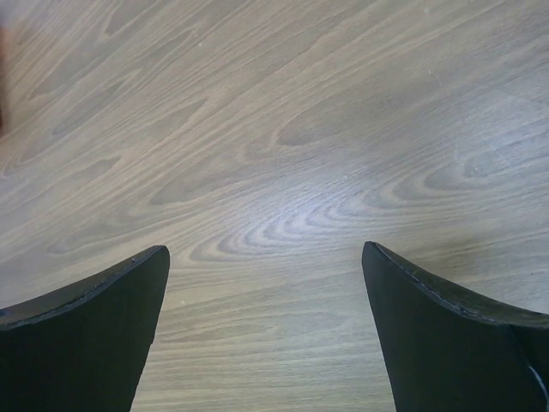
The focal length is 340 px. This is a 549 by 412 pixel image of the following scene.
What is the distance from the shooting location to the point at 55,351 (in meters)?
0.07

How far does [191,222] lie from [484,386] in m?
0.28

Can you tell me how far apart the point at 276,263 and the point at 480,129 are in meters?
0.17

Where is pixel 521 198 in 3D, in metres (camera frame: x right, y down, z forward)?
(0.141, -0.006, 0.192)

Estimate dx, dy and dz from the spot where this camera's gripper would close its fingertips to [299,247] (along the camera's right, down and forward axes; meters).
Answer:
(0.023, 0.011, 0.114)

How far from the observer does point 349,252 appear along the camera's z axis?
243 millimetres

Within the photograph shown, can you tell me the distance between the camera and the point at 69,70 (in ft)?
1.40

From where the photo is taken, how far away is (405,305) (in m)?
0.10

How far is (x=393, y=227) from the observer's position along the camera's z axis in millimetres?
228

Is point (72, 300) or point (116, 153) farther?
point (116, 153)

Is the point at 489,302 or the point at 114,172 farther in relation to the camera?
the point at 114,172

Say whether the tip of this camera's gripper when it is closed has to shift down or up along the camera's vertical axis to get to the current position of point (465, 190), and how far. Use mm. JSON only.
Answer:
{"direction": "up", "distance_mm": 30}

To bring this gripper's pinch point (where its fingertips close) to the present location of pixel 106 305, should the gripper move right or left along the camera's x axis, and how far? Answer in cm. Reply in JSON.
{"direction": "left", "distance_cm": 4.3}

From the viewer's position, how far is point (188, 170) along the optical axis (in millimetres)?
323

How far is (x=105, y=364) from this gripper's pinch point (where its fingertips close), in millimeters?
74

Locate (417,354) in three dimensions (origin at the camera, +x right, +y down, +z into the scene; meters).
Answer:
(0.039, 0.040, 0.093)

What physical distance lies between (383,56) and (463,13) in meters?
0.05

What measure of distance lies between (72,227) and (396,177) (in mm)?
392

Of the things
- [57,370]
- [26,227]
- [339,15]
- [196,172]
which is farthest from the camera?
[26,227]

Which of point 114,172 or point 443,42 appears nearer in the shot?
point 443,42

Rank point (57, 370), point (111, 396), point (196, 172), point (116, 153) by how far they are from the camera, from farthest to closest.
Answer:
point (116, 153), point (196, 172), point (111, 396), point (57, 370)

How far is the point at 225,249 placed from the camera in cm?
30.0

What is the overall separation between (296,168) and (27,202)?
43.1 cm

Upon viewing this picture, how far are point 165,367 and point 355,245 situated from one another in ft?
0.77

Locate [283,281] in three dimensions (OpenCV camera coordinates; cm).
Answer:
(0.6, 5.8, 27.0)

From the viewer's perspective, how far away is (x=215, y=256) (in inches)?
12.02

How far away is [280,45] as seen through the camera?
0.27 metres
